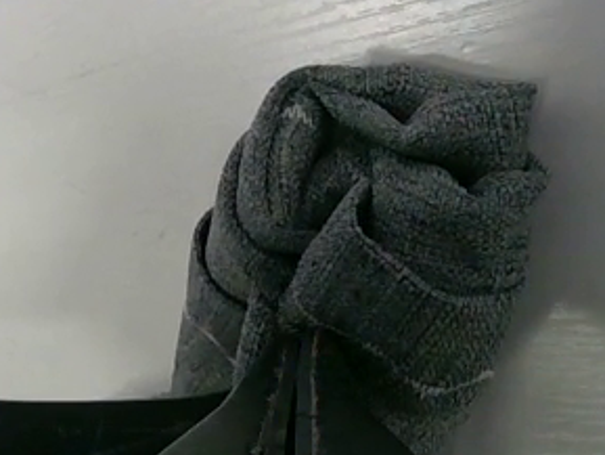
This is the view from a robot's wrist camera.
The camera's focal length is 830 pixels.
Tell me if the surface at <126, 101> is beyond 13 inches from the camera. No.
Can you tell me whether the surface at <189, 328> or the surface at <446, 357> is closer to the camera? The surface at <446, 357>.
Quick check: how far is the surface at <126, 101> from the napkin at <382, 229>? 3.5 inches.
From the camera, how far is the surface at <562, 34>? 5.0 inches.
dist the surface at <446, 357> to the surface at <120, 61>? 4.2 inches.
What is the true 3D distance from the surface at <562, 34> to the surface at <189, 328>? 3.6 inches.
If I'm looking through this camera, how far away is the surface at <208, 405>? 5.9 inches.
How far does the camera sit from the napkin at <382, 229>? 5.2 inches.
